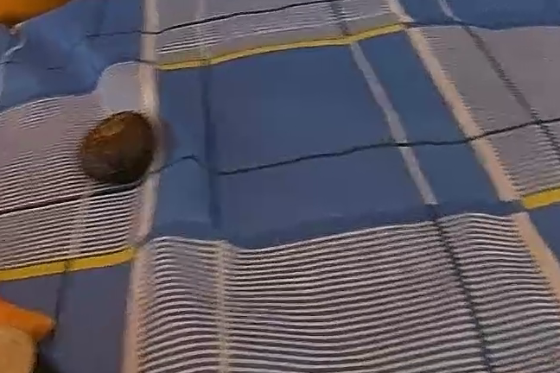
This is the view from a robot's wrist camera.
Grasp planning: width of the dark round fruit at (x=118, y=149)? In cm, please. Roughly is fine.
I'd put it at 4 cm.
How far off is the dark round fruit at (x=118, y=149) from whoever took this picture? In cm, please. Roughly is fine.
Around 26 cm.
